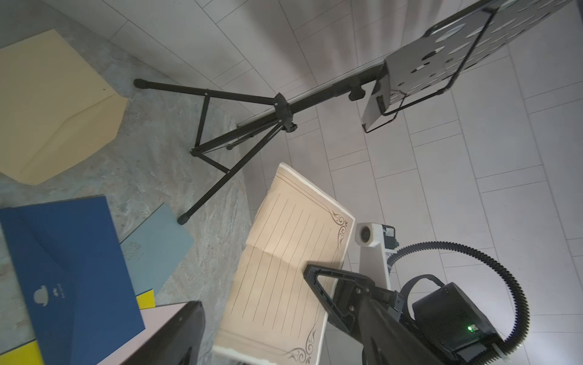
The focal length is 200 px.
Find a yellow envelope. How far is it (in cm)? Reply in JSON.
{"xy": [61, 108], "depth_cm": 31.1}
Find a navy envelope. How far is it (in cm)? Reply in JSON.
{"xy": [61, 237], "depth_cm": 28.3}
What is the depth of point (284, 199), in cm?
25.7
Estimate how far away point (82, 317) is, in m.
0.285
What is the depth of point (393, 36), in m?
0.535
